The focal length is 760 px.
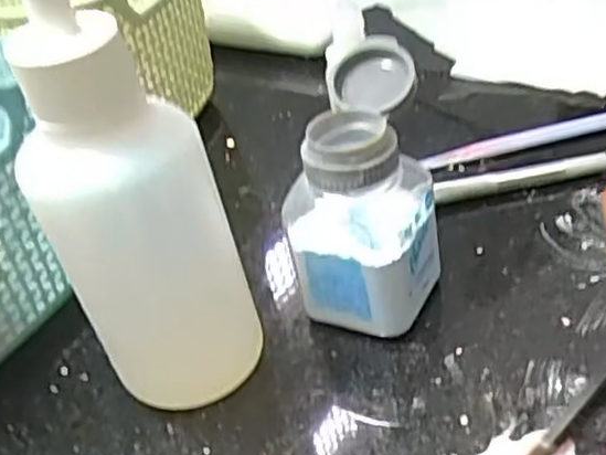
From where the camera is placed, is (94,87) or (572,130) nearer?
(94,87)

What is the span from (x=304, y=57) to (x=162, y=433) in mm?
257

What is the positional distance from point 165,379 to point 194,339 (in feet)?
0.06

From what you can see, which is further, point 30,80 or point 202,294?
point 202,294

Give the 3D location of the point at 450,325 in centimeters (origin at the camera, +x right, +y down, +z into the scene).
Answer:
(5.1, 3.4, 25.7)

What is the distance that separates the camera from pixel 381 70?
0.26m

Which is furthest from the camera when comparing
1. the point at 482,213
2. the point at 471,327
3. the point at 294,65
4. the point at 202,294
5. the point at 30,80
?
the point at 294,65

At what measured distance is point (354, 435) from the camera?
0.749 ft

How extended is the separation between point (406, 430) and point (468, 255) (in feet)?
0.28

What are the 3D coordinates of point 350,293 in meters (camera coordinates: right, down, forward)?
(0.016, 0.022, 0.250)

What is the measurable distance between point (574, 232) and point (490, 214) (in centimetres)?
3.6

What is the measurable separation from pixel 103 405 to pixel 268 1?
28.9cm

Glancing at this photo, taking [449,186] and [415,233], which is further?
[449,186]

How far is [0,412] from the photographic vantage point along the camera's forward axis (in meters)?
0.27

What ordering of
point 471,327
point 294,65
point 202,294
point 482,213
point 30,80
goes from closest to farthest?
point 30,80, point 202,294, point 471,327, point 482,213, point 294,65

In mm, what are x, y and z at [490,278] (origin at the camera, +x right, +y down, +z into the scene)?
(69, 19, 274)

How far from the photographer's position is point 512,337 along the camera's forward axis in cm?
24.7

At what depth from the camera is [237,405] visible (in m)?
0.25

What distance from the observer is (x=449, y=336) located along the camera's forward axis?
25.4 cm

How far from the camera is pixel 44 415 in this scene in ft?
0.86

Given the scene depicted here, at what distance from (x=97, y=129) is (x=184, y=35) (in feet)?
0.59

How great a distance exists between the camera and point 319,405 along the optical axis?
0.24 meters

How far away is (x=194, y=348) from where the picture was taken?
0.24 metres
